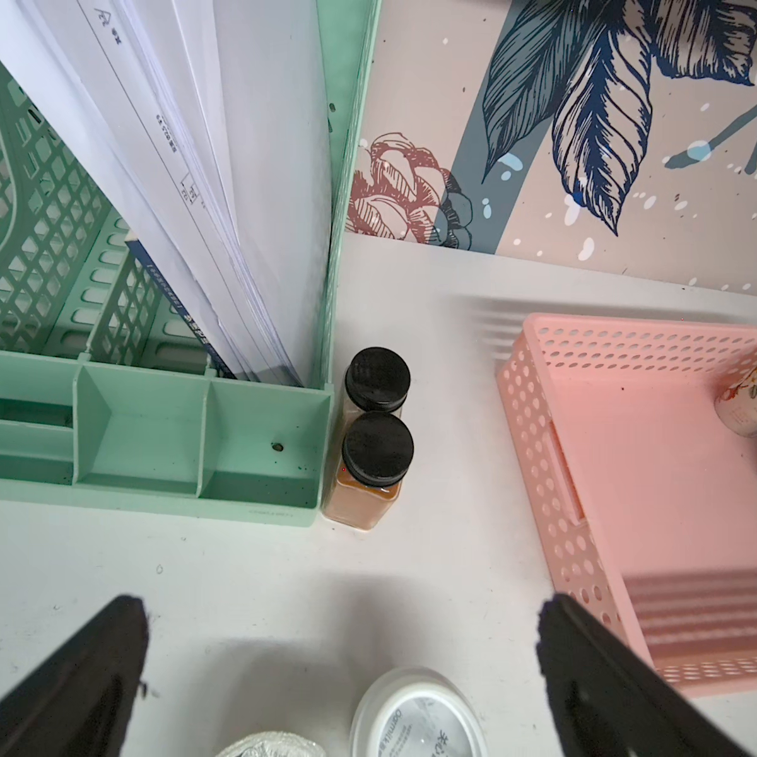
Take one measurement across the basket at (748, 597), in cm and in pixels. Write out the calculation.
Real size ≈ 28.2 cm
Opposite edges: (727, 325), (727, 692)
Apparent size = 692 - 325 = 367 px
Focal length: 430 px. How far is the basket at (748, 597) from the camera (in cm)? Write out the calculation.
Depth = focal length · real size / apparent size = 430 · 28.2 / 367 = 33.0 cm
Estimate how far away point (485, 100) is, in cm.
41.2
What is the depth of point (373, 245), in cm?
50.3
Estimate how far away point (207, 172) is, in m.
0.221
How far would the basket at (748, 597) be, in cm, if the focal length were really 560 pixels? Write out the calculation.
Depth = focal length · real size / apparent size = 560 · 28.2 / 367 = 43.0 cm
